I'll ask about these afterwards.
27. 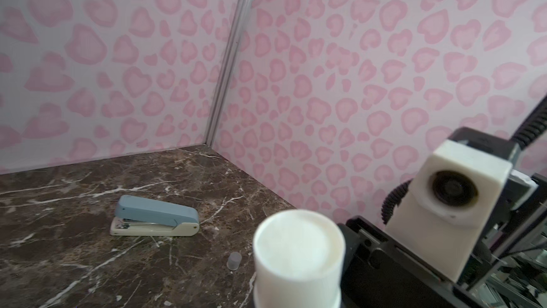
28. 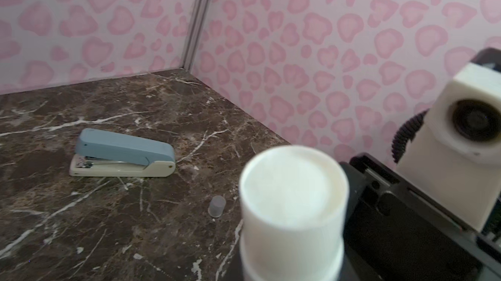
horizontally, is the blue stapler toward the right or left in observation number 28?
Left.
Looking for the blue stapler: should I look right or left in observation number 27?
Left.
